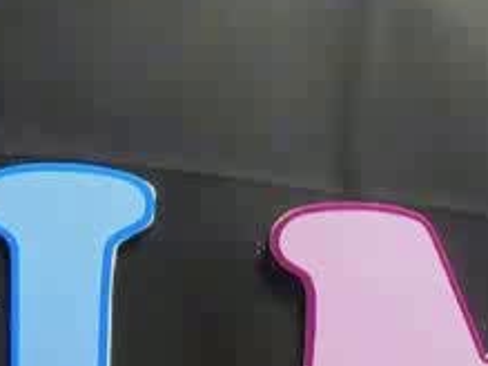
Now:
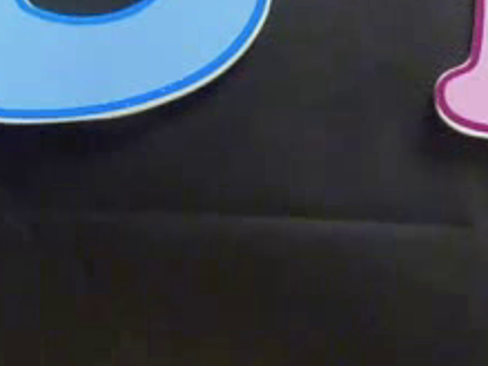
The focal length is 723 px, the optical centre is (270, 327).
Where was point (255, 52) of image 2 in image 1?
out of view
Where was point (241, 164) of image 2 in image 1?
out of view
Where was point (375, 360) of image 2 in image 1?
out of view
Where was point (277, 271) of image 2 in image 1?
out of view
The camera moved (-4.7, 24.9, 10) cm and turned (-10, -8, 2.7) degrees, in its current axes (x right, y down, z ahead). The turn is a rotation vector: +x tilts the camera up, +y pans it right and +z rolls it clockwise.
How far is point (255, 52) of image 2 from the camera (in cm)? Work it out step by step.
Match in image 1: out of view, so can't triangulate
Estimated depth: about 44.9 cm
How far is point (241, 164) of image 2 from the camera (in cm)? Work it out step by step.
Match in image 1: out of view, so can't triangulate
Estimated depth: about 47.6 cm
